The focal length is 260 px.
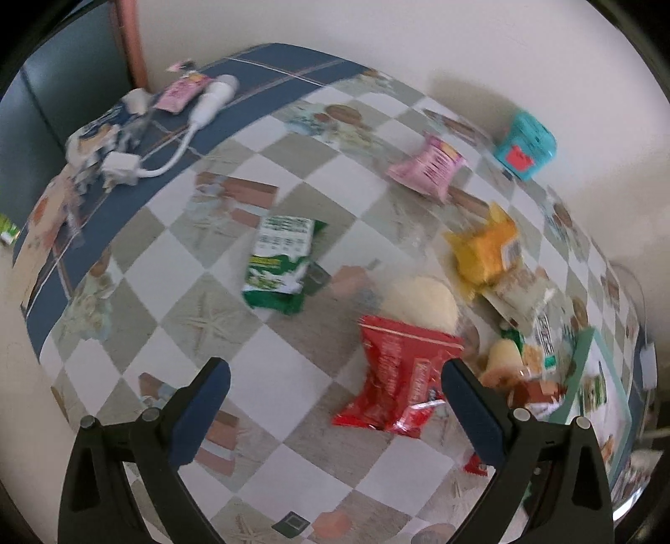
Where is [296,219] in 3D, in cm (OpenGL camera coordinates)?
(-2.9, 5.3, -19.3)

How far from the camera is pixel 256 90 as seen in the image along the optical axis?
0.951 feet

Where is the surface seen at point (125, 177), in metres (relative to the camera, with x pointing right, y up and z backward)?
(-0.232, 0.122, -0.195)

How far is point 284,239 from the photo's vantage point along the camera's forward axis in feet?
0.607

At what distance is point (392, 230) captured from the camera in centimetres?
22.9

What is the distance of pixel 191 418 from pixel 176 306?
141 mm

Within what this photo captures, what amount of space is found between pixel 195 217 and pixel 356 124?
0.224m

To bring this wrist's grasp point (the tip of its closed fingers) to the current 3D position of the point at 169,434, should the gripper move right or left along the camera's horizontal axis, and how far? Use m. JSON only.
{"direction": "left", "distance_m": 0.048}

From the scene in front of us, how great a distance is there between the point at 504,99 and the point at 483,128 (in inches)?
2.97

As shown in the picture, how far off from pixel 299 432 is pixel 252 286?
11.0 cm

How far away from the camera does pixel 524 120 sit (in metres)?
0.231

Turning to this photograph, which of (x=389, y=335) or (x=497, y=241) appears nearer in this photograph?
(x=389, y=335)

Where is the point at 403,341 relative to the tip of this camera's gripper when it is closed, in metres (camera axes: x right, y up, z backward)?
(0.043, 0.002, -0.021)

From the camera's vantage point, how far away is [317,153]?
25.1 centimetres

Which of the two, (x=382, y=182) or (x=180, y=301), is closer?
(x=180, y=301)

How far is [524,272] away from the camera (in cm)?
20.8

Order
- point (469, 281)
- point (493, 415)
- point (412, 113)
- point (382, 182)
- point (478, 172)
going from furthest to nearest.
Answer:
point (412, 113) → point (478, 172) → point (382, 182) → point (469, 281) → point (493, 415)

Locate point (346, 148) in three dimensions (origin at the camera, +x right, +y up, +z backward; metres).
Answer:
(0.015, 0.157, -0.260)

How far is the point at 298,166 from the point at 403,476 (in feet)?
0.986

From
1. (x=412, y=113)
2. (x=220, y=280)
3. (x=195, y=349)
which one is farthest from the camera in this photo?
(x=412, y=113)

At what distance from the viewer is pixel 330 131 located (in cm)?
26.8

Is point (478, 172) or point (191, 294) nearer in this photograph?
point (191, 294)

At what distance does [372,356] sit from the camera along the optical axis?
0.149 metres

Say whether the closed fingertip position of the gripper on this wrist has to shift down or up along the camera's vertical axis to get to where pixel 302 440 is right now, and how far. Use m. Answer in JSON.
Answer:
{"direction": "down", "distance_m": 0.075}

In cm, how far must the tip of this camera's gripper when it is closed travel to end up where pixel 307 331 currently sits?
6.2

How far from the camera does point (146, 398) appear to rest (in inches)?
5.96

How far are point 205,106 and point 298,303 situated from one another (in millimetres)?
282
